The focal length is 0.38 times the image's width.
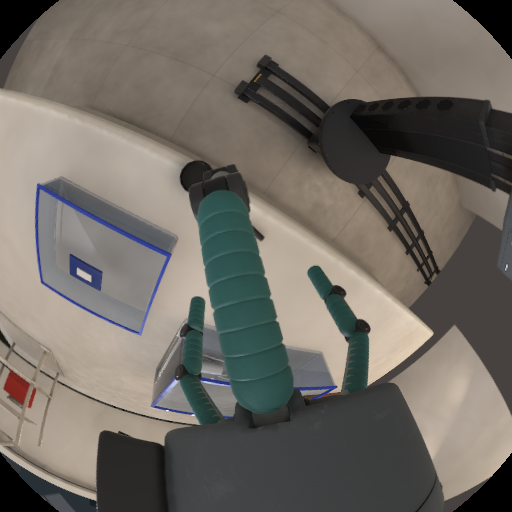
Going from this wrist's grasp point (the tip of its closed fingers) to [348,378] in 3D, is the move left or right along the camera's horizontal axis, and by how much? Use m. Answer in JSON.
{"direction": "right", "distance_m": 0.061}

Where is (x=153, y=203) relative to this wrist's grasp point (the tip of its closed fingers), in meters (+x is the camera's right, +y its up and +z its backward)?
(-0.147, 0.081, -0.083)

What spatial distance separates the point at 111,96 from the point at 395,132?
4.516 ft

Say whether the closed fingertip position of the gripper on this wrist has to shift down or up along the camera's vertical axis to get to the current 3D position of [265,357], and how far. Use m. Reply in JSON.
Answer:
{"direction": "down", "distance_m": 0.020}

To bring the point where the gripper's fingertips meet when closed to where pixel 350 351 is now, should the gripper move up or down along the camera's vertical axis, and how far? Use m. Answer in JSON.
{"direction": "down", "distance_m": 0.062}

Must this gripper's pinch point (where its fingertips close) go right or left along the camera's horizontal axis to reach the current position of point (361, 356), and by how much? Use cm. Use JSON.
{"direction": "right", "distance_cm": 7.5}

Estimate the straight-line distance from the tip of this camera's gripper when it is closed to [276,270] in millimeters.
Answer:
190

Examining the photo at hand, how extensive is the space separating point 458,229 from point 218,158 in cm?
282.8

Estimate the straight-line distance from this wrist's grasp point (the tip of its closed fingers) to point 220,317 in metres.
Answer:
0.134

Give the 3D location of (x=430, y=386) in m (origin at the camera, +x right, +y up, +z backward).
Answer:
(1.604, -1.199, -0.970)

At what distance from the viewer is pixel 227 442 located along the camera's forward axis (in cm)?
2.9

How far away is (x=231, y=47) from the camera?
0.575 m

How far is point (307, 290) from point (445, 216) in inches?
86.19

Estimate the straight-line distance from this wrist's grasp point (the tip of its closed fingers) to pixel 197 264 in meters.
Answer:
0.178

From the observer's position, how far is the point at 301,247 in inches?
13.35

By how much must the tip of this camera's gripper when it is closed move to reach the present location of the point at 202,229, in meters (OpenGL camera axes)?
(-0.007, 0.009, 0.125)

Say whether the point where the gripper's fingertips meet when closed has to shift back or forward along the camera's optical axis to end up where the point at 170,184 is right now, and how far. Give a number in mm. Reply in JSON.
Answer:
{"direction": "forward", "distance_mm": 73}

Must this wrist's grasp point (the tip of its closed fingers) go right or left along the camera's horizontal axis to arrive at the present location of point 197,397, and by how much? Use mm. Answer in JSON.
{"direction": "left", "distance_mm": 30}

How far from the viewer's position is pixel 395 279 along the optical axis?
5.472 feet

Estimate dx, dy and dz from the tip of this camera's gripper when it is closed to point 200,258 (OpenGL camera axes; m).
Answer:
(-0.086, -0.002, -0.146)
